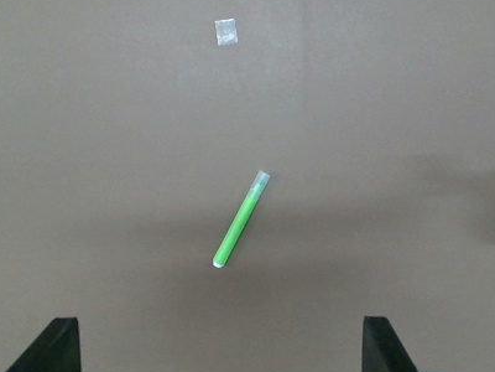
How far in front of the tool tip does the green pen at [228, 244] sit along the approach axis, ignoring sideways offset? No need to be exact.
41 cm.
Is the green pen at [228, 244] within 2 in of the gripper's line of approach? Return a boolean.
False
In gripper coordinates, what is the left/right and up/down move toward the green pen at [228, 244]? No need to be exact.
2 cm left, 10 cm down.
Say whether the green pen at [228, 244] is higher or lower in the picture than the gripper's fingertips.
Higher.
